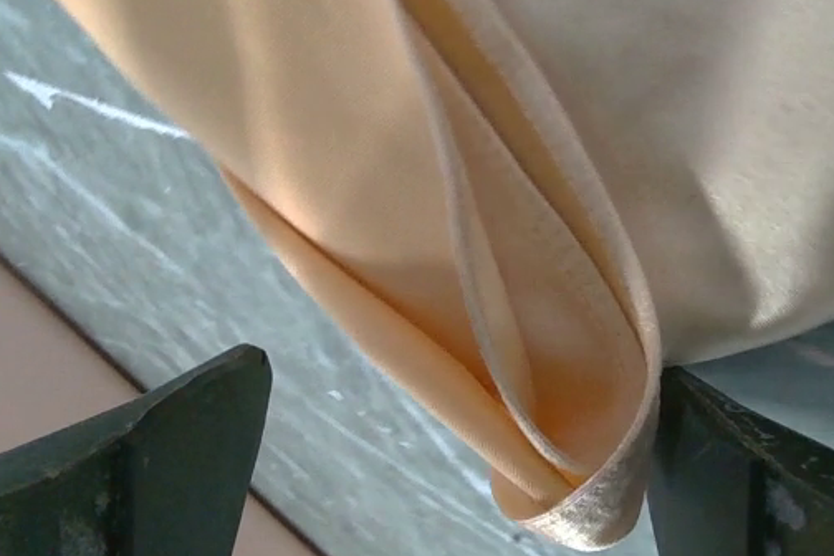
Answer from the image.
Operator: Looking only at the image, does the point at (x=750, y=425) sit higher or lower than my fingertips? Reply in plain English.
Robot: In the image, the point at (x=750, y=425) appears lower than the fingertips.
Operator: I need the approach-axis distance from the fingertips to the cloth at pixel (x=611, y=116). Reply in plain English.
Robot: It's 7 mm.
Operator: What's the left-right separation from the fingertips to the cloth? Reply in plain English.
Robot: Approximately 27 mm right.
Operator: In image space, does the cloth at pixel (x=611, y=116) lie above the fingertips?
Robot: Yes.
